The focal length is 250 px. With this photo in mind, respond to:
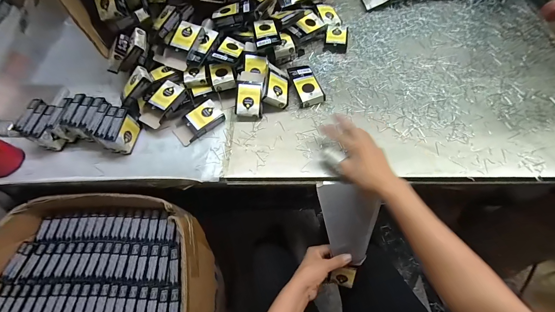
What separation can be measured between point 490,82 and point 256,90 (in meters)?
0.489

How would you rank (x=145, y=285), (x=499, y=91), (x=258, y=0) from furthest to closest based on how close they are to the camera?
1. (x=258, y=0)
2. (x=499, y=91)
3. (x=145, y=285)

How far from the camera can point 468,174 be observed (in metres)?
0.432

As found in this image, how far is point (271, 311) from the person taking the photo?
41.0 cm

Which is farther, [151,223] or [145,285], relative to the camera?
[151,223]

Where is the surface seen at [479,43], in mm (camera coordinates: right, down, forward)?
(471, -263, 574)

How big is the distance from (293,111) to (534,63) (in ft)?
1.749

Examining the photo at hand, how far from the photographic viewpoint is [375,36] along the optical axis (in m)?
0.601

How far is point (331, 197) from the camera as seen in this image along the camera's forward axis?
1.487 feet

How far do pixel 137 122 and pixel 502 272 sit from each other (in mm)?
1097

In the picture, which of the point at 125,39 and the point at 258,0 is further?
the point at 258,0

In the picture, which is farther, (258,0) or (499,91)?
(258,0)

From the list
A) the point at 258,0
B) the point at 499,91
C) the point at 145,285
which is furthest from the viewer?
the point at 258,0

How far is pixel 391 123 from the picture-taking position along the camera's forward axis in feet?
1.599

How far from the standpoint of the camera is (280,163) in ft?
1.529

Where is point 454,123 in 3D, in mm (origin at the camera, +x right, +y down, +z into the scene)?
(345, -64, 481)

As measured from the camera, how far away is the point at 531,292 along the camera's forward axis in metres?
0.607

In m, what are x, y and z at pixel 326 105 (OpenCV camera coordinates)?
(0.103, -0.106, 0.519)

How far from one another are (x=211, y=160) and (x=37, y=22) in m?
0.601

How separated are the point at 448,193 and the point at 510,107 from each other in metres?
0.450

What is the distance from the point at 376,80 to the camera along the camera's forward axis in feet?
1.772

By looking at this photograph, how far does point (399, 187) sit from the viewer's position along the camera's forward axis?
0.377 metres

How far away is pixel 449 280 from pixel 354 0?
70.1 centimetres
